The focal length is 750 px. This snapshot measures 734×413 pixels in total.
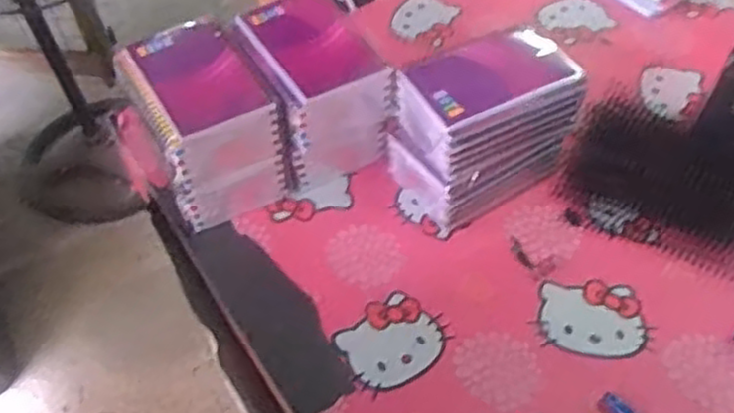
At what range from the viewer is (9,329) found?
5.395 feet

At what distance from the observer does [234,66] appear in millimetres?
629

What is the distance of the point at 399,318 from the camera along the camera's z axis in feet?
1.987

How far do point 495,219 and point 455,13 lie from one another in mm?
305

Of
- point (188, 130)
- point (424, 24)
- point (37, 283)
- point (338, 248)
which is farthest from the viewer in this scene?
point (37, 283)

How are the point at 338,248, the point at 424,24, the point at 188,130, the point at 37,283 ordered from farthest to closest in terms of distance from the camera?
the point at 37,283 > the point at 424,24 > the point at 338,248 > the point at 188,130

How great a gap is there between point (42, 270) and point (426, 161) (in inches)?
55.04

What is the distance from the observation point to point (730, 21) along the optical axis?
0.831 meters

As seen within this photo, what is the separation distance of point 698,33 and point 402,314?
486 mm

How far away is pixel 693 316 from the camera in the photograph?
0.597 metres

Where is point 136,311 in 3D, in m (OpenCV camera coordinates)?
(-0.522, 0.241, 1.702)

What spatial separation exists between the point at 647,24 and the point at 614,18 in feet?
0.118

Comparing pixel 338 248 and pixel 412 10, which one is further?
pixel 412 10

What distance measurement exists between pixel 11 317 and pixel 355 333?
134.2cm

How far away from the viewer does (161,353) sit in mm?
1629

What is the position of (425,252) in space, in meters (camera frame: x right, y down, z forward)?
(0.052, 0.041, 0.649)

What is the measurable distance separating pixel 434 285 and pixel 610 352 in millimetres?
150

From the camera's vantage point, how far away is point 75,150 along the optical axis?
198.4 cm

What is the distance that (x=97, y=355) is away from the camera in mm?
1631

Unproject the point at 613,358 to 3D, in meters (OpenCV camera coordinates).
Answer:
(0.193, 0.120, 0.576)

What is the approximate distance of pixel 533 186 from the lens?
68.4 cm

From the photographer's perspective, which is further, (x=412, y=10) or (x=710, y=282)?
(x=412, y=10)

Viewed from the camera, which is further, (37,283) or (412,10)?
(37,283)
